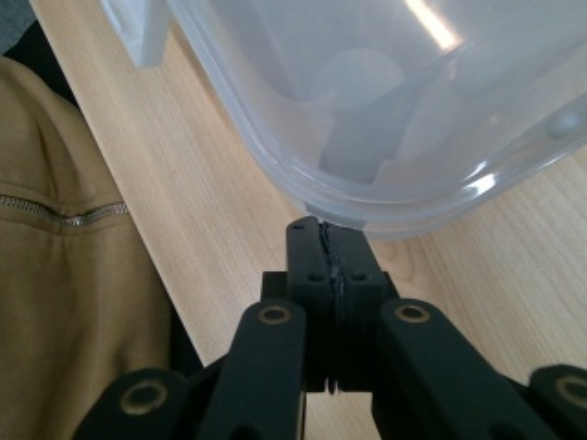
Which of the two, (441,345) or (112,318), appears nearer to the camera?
(441,345)

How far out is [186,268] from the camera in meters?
0.22

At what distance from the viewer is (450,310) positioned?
194mm

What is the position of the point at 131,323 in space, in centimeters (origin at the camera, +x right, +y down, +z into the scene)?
(-10.4, 6.7, 25.4)

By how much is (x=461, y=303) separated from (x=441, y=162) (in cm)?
7.1

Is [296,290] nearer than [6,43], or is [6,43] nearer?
[296,290]

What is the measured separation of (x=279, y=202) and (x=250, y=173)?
0.02m

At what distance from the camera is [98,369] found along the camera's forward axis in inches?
9.47

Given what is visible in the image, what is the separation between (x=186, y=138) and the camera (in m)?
0.23

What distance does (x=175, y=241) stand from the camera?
0.22 m

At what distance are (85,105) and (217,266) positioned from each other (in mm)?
134

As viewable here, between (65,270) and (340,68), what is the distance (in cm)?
20.7

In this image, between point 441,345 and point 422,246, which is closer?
point 441,345

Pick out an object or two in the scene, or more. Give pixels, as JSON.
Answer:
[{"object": "clear plastic box", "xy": [450, 90]}]

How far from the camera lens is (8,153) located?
23.0cm

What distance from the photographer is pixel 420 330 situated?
6.7 centimetres

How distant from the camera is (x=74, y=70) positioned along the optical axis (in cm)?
25.1

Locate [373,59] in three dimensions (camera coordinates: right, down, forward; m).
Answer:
(0.044, -0.088, 0.219)
